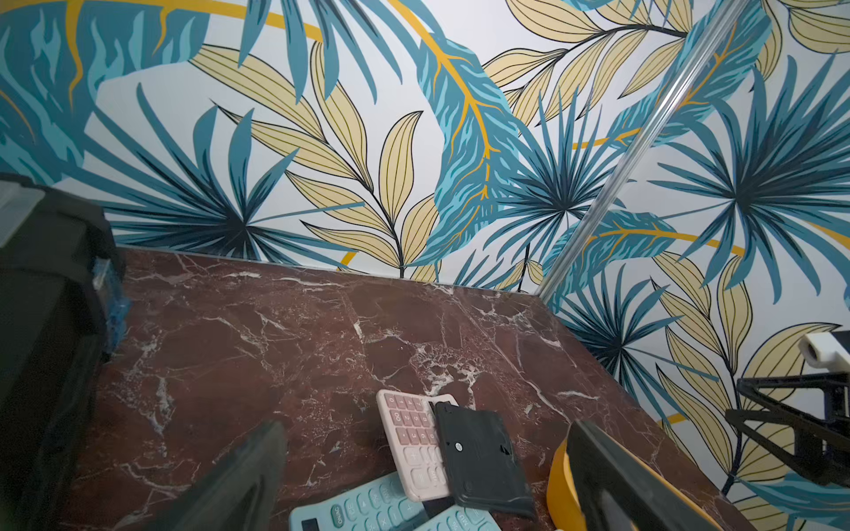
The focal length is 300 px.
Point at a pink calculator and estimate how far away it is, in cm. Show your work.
Location: (405, 410)
Opposite edges: (410, 499), (417, 395)
Apparent size = sqrt((417 - 410)**2 + (499 - 395)**2) = 104 px
Real size ~ 12.5 cm
Distance = focal length * real size / apparent size = 300 * 12.5 / 104 = 36.1 cm
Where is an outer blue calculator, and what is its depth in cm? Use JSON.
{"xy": [376, 507], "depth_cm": 30.6}
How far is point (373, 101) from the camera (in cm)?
52.8
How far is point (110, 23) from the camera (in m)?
0.367
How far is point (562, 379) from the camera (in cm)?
66.0
